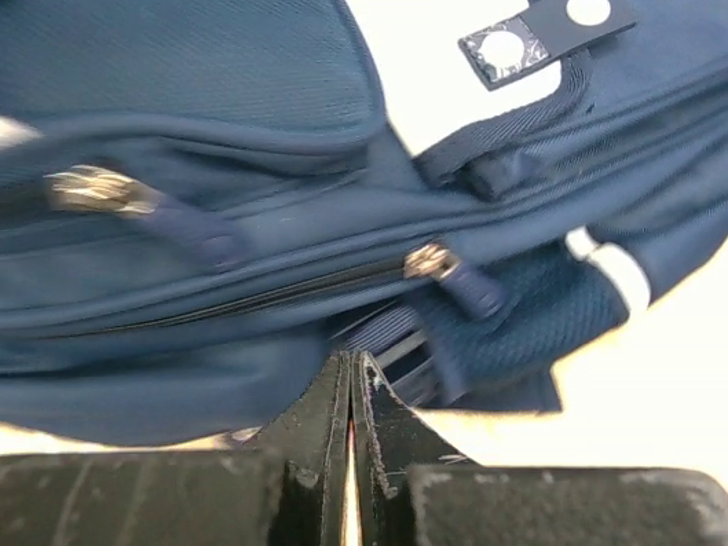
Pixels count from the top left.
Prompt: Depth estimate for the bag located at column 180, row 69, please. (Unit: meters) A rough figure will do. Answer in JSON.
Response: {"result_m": 0.16}

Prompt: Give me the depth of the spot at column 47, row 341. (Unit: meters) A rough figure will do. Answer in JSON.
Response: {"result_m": 0.14}

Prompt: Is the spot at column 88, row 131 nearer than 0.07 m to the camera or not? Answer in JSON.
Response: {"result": false}

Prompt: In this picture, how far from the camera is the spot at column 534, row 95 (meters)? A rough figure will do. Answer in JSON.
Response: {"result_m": 0.19}

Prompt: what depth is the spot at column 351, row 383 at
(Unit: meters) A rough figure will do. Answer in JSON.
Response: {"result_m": 0.11}

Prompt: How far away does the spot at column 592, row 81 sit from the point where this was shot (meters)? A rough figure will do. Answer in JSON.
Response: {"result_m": 0.20}

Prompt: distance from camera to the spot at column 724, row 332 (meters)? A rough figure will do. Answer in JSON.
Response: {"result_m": 0.29}

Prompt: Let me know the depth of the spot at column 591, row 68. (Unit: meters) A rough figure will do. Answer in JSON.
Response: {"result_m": 0.20}

